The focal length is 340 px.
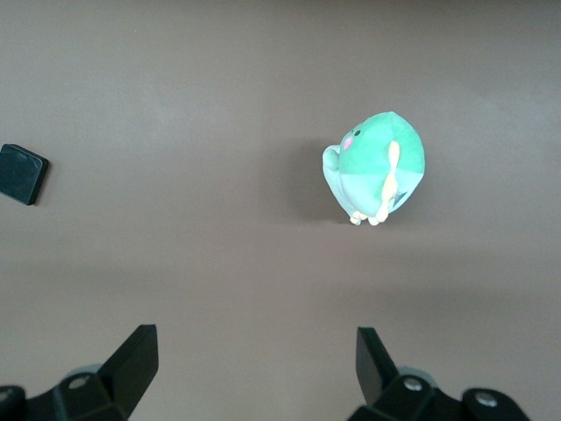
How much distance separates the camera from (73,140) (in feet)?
1.869

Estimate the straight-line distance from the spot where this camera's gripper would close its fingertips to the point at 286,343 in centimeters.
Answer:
48.0

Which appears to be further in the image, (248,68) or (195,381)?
(195,381)

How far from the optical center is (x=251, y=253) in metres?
0.589

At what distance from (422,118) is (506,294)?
0.341 metres

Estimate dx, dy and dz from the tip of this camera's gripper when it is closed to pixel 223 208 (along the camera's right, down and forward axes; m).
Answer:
(-0.089, -0.066, 0.416)

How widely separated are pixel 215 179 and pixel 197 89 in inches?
5.91

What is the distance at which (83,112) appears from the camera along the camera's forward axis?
56.3cm

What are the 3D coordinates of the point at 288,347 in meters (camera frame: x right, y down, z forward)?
(0.011, 0.245, 0.611)

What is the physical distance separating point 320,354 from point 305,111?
0.427m

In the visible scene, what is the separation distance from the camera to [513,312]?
0.594 meters

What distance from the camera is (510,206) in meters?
0.570

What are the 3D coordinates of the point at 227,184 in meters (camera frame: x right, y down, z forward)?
(-0.093, -0.046, 0.574)

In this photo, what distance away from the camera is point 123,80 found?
0.555m

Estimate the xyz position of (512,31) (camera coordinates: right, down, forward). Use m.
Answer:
(0.364, -0.287, 0.534)

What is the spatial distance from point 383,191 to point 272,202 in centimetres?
22.7

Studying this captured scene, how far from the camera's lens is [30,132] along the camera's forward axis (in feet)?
1.865

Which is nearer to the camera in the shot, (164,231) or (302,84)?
(302,84)

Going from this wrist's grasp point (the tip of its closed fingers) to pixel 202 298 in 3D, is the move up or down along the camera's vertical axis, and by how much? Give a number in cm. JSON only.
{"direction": "down", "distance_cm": 9.4}

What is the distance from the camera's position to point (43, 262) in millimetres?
599

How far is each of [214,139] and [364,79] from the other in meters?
0.264

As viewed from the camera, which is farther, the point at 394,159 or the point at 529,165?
the point at 529,165

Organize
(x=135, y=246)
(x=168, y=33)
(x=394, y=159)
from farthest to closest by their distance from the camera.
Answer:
(x=135, y=246)
(x=168, y=33)
(x=394, y=159)

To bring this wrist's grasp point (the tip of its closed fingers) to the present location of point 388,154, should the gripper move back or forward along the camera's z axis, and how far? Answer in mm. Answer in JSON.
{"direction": "forward", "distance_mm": 224}

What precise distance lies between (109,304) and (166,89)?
0.391 meters

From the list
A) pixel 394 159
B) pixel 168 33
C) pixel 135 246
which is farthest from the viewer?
pixel 135 246

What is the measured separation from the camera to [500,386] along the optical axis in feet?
2.005
